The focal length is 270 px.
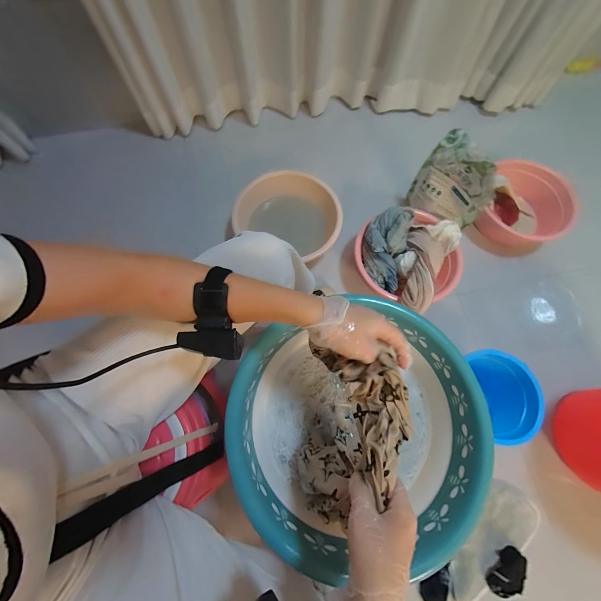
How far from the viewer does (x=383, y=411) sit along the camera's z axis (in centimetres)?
30.6

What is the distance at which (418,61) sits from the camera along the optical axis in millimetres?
978

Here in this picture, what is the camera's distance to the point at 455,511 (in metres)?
0.364

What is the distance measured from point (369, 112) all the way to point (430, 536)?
133.5 centimetres

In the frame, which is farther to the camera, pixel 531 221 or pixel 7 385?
pixel 531 221

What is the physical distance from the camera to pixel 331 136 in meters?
1.092

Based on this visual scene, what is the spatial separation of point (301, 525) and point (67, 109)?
136.2 cm

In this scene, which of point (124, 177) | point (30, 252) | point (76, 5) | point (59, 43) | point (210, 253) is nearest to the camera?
point (30, 252)

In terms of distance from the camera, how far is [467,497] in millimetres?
365

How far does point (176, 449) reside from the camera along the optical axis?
0.461m

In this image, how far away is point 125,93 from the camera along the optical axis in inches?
33.78

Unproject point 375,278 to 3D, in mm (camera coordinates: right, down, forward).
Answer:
(216, -64, 777)

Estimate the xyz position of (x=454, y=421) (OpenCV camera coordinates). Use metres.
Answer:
(0.244, 0.191, 0.428)

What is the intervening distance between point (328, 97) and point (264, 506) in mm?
1289

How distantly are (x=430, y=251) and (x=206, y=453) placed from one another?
72.3 centimetres

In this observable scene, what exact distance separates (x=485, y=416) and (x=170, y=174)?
3.990ft

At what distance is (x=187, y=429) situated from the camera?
1.595ft

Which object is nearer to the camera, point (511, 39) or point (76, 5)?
point (76, 5)

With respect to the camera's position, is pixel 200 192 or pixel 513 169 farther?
pixel 200 192

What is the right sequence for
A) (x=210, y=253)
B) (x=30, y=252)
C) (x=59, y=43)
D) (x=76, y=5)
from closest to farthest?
(x=30, y=252) → (x=210, y=253) → (x=76, y=5) → (x=59, y=43)

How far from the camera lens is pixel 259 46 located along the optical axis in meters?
1.028

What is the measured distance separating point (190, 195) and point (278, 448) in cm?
105.2

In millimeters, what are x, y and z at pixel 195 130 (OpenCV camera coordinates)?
(-391, -630, 999)
